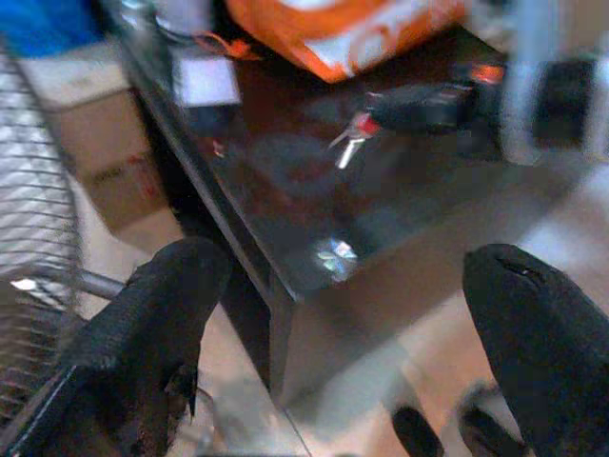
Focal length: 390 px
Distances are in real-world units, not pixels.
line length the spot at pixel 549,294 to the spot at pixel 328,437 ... 715 mm
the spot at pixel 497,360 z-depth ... 80 mm
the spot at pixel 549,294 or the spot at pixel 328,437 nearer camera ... the spot at pixel 549,294
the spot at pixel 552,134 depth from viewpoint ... 206 mm
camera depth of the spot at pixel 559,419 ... 63 mm
